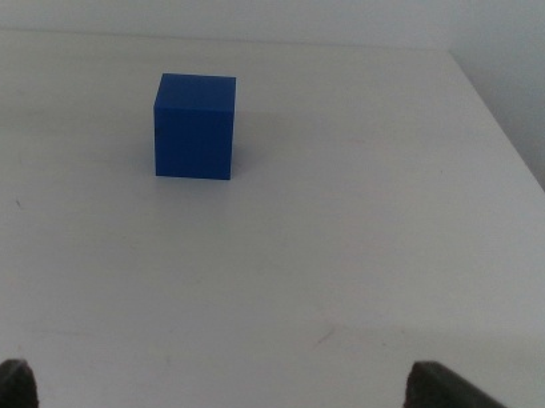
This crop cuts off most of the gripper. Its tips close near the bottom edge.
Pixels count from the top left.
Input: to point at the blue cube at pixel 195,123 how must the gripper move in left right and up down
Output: Go 0.6cm left and 0.7cm up.
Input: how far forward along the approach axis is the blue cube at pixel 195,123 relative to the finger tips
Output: 28.5cm ahead.
